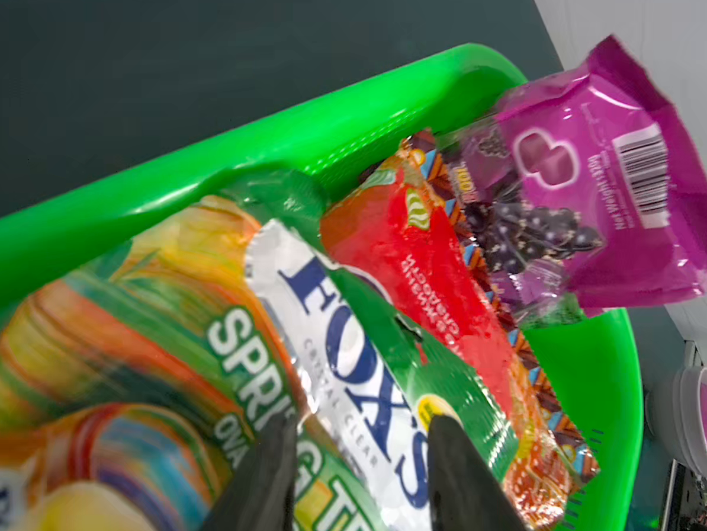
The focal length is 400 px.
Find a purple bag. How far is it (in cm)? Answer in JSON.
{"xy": [579, 182], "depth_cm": 20.0}
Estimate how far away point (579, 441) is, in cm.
24.0
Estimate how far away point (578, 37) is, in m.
0.580
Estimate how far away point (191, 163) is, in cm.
12.1
